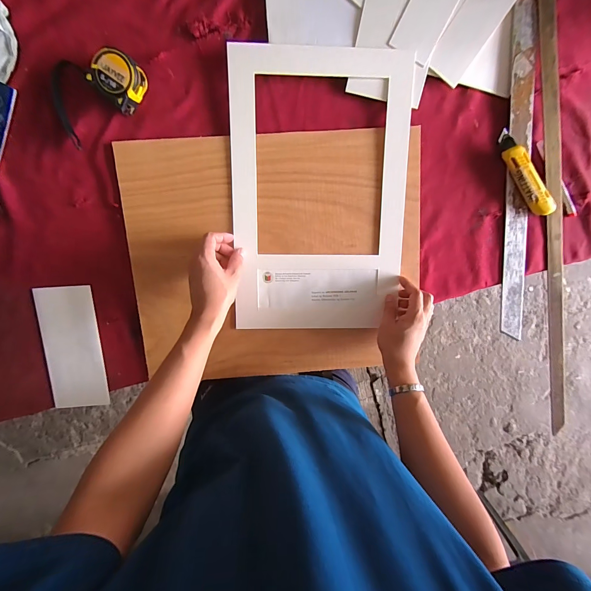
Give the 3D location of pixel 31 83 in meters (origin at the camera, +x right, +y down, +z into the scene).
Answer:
(-0.397, -0.319, 0.465)

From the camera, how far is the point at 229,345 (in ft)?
1.772

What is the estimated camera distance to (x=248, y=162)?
0.486m

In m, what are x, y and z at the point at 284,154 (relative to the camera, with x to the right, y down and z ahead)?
(-0.017, -0.223, 0.491)

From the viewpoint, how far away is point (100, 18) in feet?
1.509

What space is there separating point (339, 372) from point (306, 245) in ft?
1.094

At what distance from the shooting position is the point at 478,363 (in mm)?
1421

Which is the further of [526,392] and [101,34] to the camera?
[526,392]

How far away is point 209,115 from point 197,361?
0.368 m

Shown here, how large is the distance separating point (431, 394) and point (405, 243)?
115.0cm

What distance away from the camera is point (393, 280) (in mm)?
528

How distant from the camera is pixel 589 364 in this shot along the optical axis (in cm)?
143.2

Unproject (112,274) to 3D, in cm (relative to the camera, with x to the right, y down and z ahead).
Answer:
(-29.9, -3.5, 50.7)

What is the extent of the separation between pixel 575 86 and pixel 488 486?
1.750 m

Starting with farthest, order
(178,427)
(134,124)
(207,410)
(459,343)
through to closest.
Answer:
(459,343) → (207,410) → (134,124) → (178,427)

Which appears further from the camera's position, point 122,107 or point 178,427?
point 122,107

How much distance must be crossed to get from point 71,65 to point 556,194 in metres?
0.780

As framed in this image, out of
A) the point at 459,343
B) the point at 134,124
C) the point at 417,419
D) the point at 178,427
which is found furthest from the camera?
the point at 459,343

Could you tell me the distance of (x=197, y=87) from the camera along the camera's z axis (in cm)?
46.5

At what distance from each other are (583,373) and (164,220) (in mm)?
1884

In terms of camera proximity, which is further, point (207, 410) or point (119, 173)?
point (207, 410)

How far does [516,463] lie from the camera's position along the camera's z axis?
5.022ft

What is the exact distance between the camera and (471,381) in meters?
1.434
